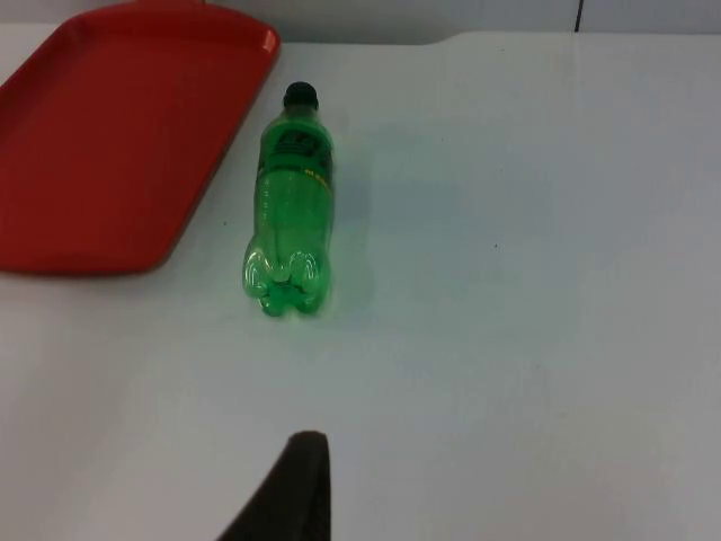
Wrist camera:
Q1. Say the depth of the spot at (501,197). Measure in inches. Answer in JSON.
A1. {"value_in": 22.2}

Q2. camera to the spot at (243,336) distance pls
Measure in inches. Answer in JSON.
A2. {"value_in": 19.2}

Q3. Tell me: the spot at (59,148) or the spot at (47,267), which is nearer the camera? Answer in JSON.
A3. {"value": "spot at (47,267)"}

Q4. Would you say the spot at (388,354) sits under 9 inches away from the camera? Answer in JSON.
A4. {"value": false}

